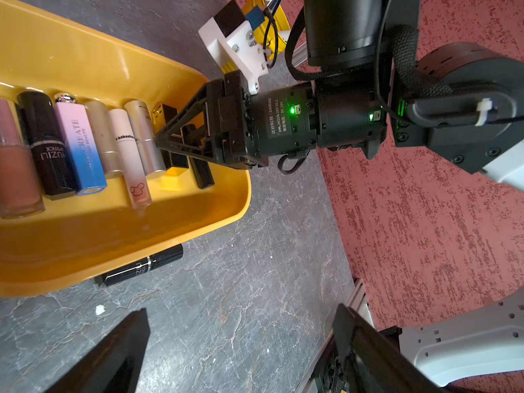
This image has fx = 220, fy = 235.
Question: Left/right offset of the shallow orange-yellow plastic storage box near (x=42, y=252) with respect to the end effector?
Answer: 14.4 centimetres left.

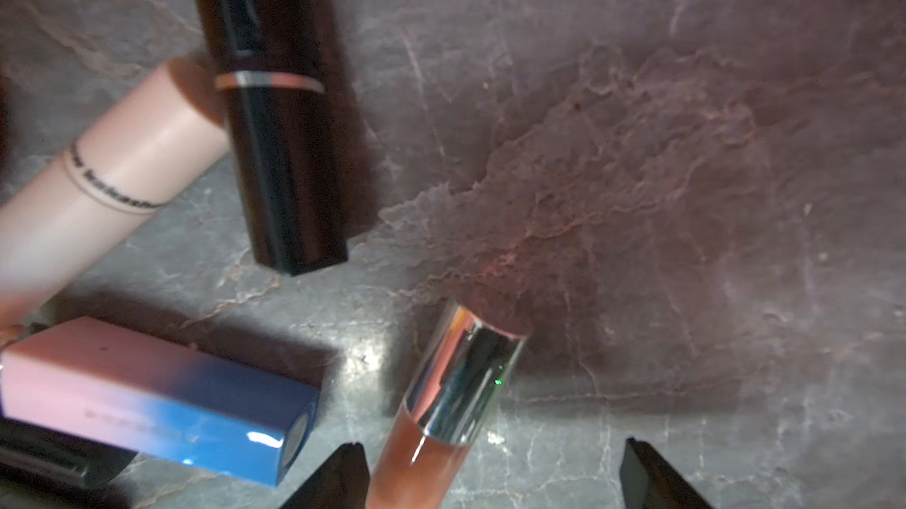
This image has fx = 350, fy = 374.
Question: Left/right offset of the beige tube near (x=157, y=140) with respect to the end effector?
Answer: 7.2 centimetres left.

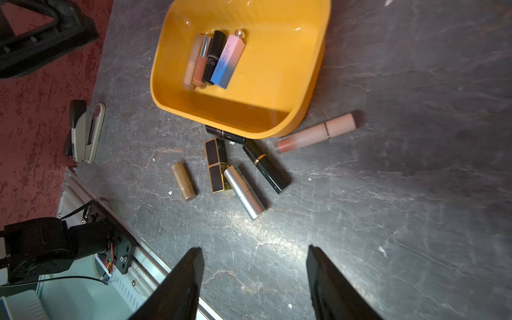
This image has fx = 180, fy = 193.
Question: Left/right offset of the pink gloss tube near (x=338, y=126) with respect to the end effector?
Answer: 9.3 centimetres right.

